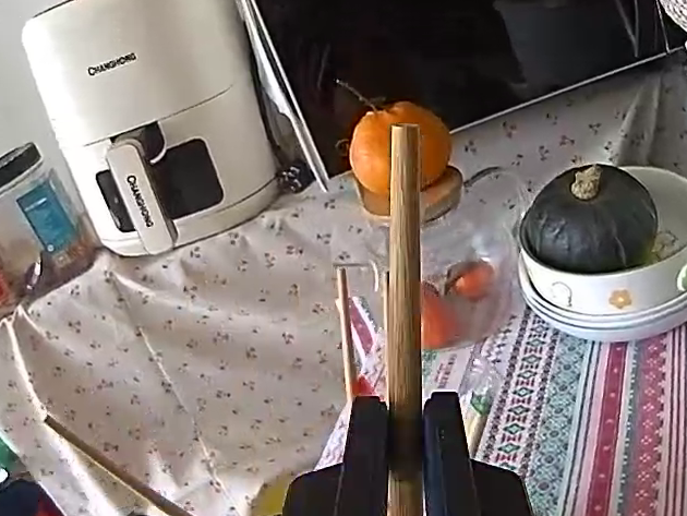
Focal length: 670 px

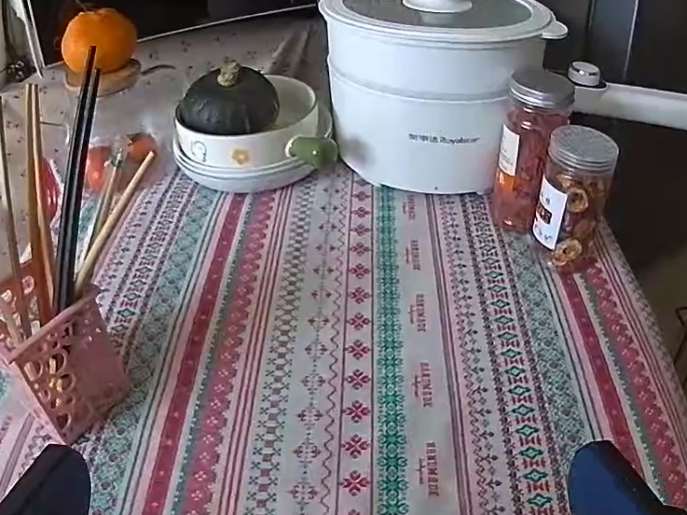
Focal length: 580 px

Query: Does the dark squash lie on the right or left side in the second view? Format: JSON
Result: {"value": "left"}
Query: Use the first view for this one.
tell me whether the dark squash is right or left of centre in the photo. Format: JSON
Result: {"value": "right"}
